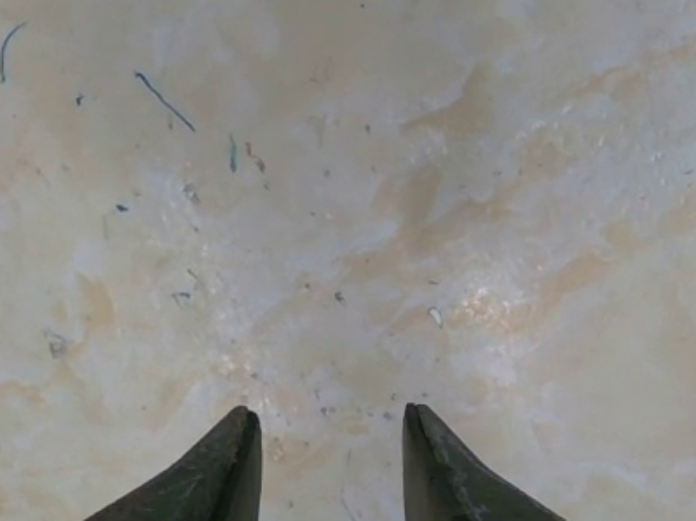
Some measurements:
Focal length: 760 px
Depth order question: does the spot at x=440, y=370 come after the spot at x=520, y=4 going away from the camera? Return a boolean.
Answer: True
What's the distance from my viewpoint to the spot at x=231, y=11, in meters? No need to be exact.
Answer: 0.22 m.
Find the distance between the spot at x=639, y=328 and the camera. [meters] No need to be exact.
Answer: 0.21 m.
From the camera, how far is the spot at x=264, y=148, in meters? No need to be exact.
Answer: 0.23 m.
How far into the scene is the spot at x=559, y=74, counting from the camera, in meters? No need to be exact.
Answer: 0.20 m.
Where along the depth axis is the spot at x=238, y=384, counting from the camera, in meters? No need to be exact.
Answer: 0.25 m.
